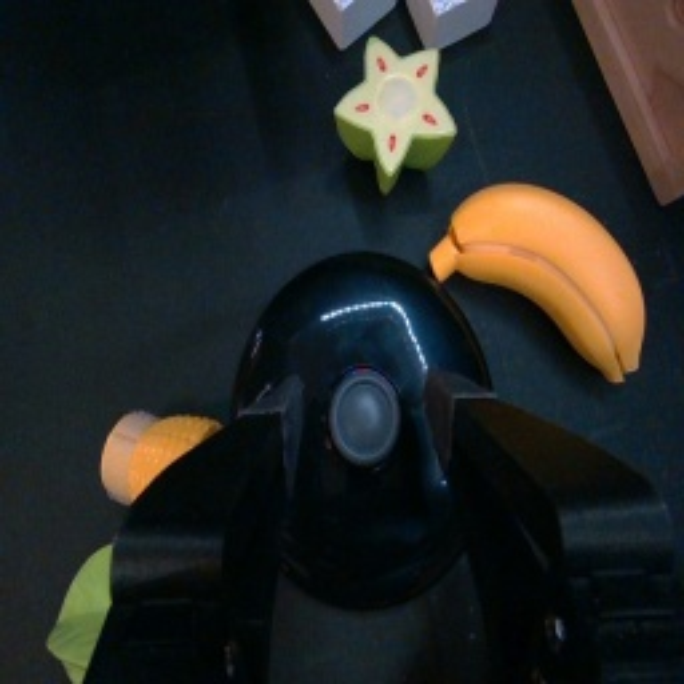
Operator: Out of the spot at pixel [594, 297] and the spot at pixel [551, 25], which is closer in?
Robot: the spot at pixel [594, 297]
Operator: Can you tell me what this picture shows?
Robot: A black gripper is over a shiny dark rounded object on a dark surface, with a toy banana, a green star-shaped fruit piece and a few other items around it.
Operator: What distance separates the spot at pixel [247, 132] from the camera?
Robot: 22.3 centimetres
Operator: How much more distant than the spot at pixel [583, 337] is the table seen at [161, 215]?
Robot: 3.7 centimetres
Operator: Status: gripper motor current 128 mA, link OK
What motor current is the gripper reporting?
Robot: The gripper is reporting a motor current of 128 mA.
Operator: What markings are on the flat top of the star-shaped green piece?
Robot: Small red seed-like marks
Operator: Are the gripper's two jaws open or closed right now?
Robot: The two jaws are open, with a gap between them.
